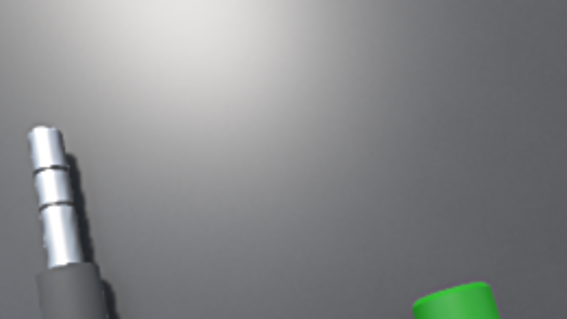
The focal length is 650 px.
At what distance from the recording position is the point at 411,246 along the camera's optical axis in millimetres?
130

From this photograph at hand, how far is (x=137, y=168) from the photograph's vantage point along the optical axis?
0.142 meters

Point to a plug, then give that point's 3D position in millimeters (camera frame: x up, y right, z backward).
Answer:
[68, 278], at (-22, -39, -124)

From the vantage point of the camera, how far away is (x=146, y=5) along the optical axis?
156 millimetres

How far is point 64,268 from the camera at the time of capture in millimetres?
124

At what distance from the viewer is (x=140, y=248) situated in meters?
0.136

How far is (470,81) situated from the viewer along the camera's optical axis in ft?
0.466
